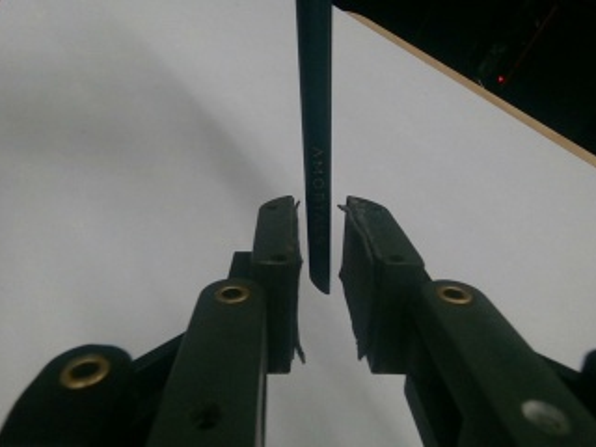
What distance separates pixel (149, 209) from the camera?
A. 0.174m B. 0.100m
A.
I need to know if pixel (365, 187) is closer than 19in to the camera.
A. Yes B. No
A.
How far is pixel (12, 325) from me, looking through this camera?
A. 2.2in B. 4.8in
B.
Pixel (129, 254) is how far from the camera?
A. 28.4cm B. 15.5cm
B.
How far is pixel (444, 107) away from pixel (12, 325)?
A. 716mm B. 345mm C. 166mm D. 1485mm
B.
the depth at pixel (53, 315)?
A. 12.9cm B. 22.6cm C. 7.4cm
A.
